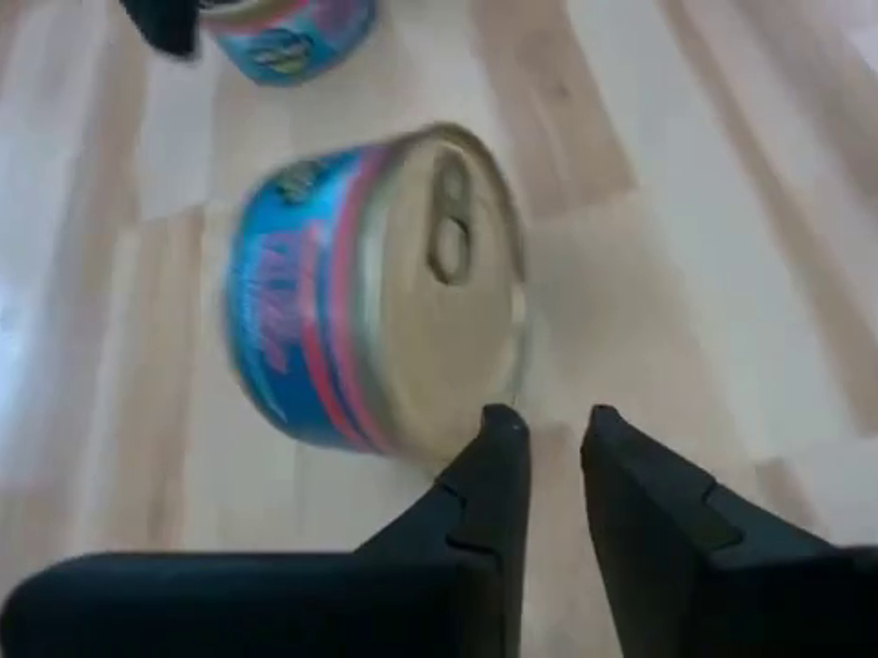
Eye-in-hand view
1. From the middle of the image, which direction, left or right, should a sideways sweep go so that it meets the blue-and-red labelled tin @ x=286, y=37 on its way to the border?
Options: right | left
left
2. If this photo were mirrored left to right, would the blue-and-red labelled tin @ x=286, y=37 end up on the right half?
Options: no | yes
yes
